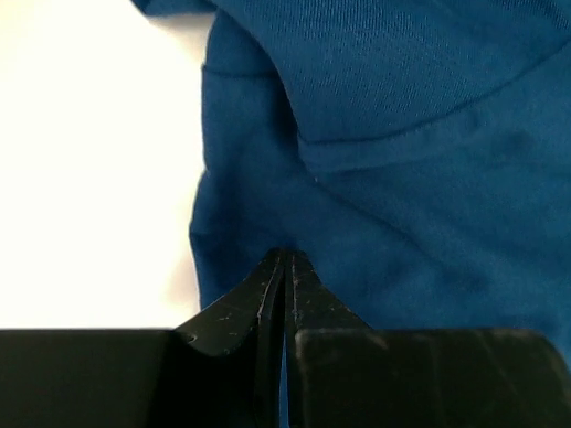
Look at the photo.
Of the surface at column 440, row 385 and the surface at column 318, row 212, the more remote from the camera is the surface at column 318, row 212.
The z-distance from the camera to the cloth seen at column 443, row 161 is 12.9 centimeters.
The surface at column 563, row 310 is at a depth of 14.9 centimeters.
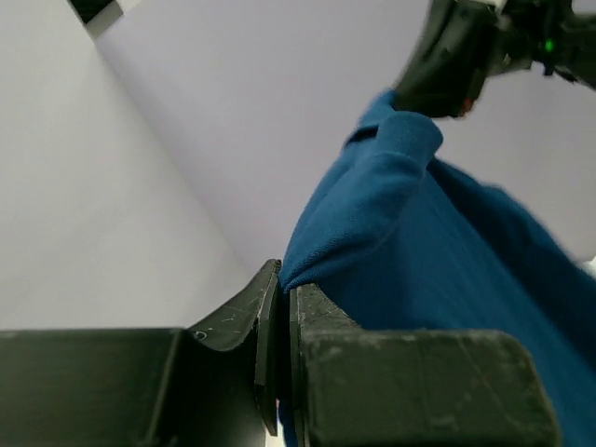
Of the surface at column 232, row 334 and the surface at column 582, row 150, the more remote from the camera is the surface at column 582, row 150.
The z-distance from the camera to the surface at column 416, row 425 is 2.9 centimeters.
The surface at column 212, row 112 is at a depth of 91.1 centimeters.
